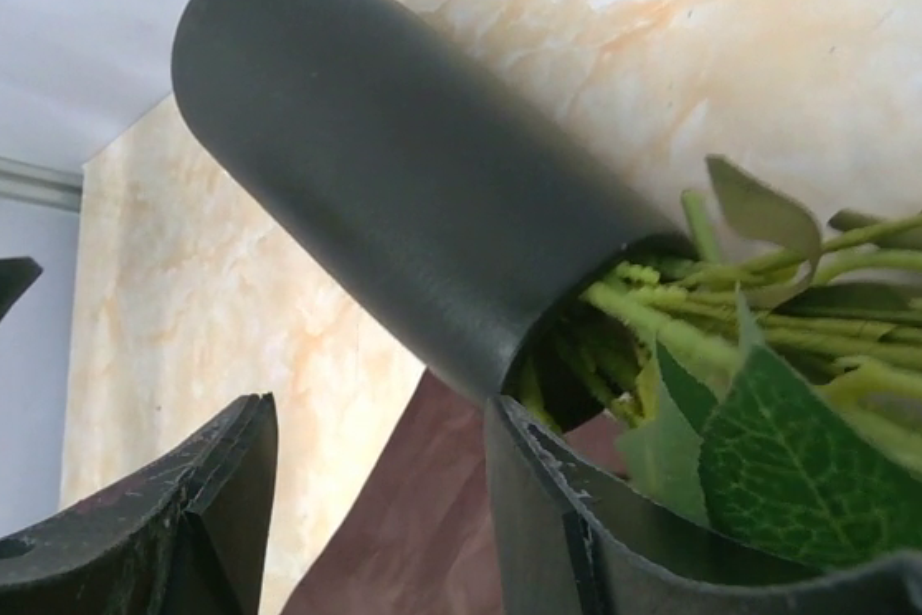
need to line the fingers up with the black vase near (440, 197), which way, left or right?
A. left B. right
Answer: B
